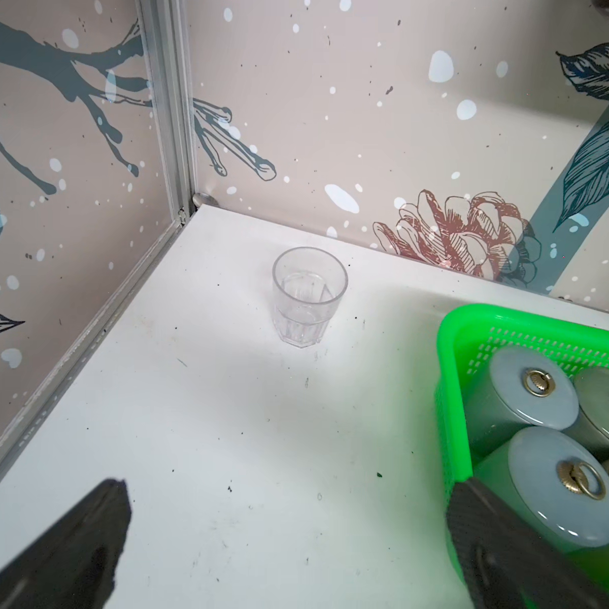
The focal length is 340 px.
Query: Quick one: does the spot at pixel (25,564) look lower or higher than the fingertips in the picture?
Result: Lower.
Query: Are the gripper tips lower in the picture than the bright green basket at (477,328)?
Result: Yes.
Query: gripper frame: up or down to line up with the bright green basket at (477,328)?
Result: Down.
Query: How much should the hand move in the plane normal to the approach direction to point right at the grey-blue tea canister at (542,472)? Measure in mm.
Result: Right: 180 millimetres; down: 127 millimetres.
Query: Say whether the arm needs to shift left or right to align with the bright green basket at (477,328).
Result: Right.
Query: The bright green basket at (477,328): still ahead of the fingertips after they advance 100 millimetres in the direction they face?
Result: Yes.
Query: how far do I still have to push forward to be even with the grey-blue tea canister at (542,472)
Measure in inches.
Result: ~4.0 inches.
